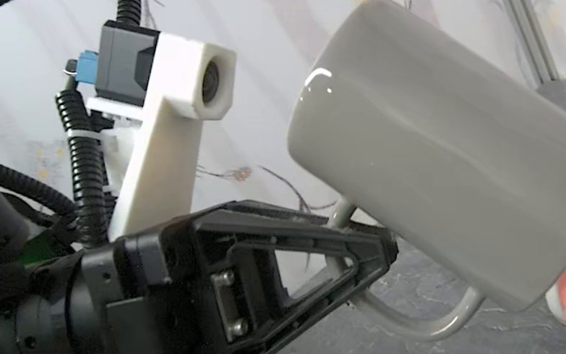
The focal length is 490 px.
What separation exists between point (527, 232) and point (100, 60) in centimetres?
18.4

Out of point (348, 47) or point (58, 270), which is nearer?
point (348, 47)

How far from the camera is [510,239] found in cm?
16.4

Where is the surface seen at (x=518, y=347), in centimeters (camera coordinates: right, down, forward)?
(20.4, 14.1, 38.8)

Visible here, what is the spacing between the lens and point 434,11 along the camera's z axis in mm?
808

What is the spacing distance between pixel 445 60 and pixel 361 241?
0.266 feet

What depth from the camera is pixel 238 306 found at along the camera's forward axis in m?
0.23

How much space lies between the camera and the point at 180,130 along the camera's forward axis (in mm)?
239

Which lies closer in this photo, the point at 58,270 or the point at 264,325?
the point at 264,325

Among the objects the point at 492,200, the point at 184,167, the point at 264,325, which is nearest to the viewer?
the point at 492,200

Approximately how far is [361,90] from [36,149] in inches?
24.66

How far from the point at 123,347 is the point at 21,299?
0.250 ft

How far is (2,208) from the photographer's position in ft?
0.84

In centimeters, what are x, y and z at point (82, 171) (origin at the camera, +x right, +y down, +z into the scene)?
(-7.9, -0.2, 24.2)

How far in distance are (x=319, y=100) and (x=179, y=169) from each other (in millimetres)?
86

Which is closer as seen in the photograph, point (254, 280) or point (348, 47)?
point (348, 47)

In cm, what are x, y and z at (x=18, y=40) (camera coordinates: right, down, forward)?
(-29.4, -15.1, 70.2)

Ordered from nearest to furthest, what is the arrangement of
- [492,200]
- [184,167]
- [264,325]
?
[492,200]
[264,325]
[184,167]

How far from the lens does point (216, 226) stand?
217mm

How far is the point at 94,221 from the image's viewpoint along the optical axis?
0.24 metres

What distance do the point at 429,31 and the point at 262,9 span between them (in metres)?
0.60

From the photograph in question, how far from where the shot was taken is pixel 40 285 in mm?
257

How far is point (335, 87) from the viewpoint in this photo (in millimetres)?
180
